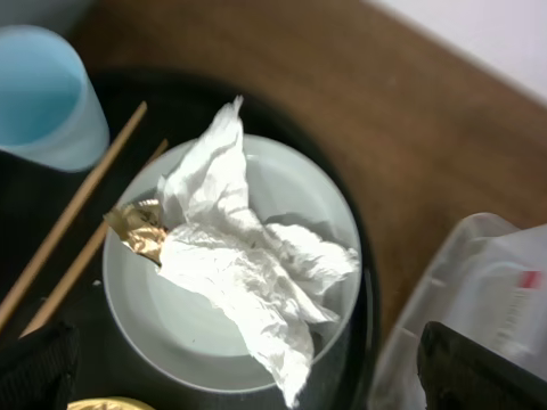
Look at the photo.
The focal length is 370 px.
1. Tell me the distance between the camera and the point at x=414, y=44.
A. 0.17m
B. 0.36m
B. 0.36m
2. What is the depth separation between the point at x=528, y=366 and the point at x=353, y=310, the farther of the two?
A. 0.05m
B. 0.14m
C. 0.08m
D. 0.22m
C. 0.08m
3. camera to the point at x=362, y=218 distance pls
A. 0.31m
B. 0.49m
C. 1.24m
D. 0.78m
A. 0.31m
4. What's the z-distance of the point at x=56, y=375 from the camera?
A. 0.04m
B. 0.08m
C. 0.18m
B. 0.08m
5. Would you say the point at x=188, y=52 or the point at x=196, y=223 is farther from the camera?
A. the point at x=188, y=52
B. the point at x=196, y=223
A. the point at x=188, y=52
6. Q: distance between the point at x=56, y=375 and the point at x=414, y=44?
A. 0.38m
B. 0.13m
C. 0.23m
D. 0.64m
A. 0.38m
